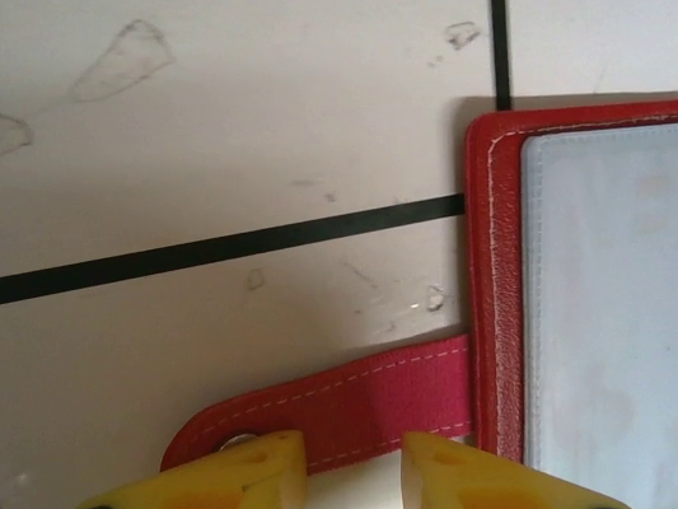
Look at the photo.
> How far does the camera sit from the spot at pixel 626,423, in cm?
about 11.0 centimeters
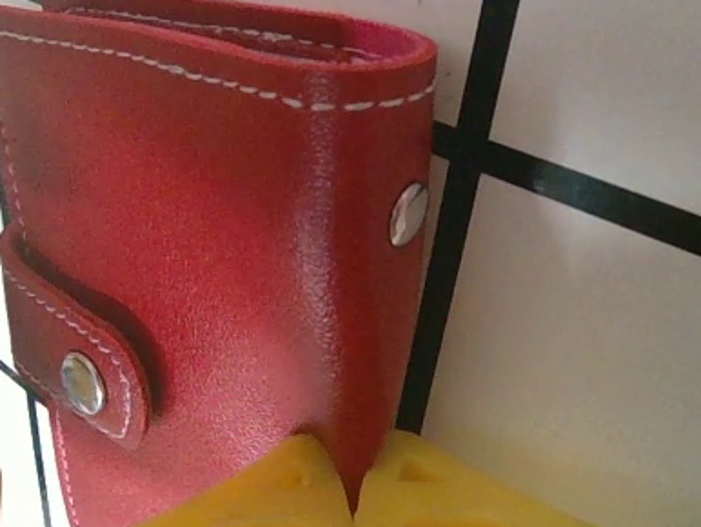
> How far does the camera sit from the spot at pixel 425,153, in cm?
about 7.3 centimeters
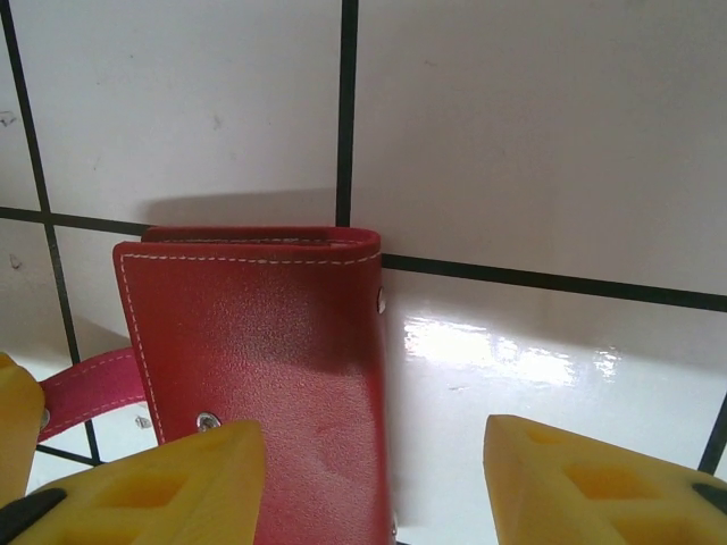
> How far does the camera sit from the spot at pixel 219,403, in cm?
about 12.5 centimeters
